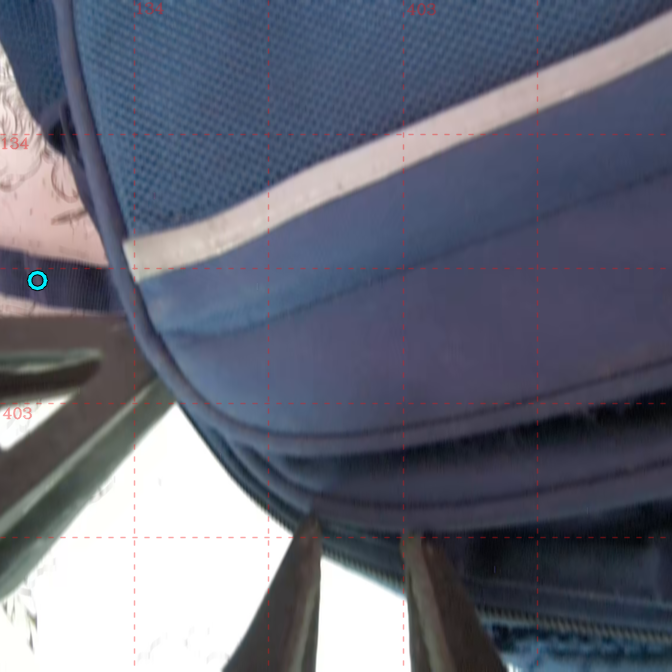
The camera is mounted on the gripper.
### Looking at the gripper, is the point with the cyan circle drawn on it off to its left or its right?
left

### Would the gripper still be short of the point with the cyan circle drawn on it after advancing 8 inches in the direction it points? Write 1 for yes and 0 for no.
0

